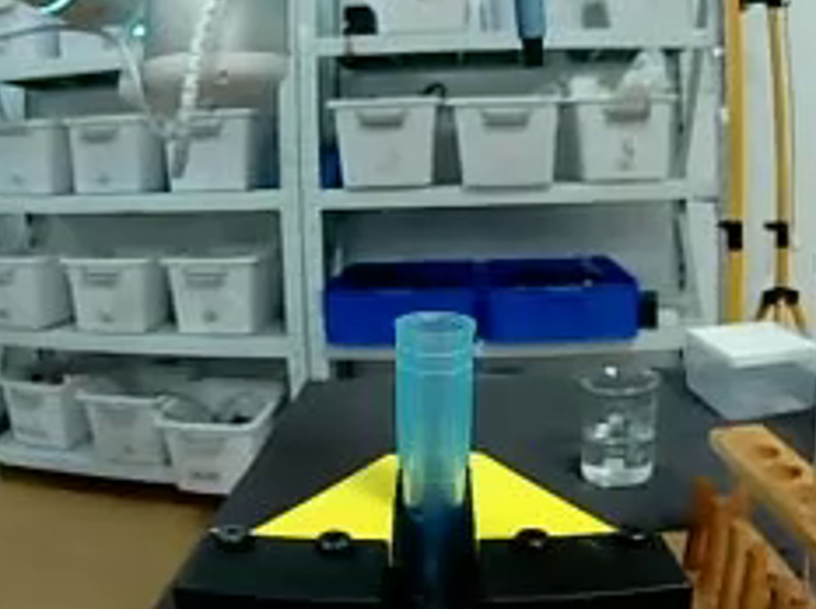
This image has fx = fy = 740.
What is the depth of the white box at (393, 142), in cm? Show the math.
True size ~ 25.0 cm
Edges: (336, 145), (430, 141)
Size in the image = sqrt((430 - 336)**2 + (145 - 141)**2) = 94 px
Distance = focal length * true size / size in the image = 740 * 25.0 / 94 = 196.8 cm
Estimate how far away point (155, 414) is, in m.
1.964
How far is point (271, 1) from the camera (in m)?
0.493
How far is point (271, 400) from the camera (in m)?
2.102
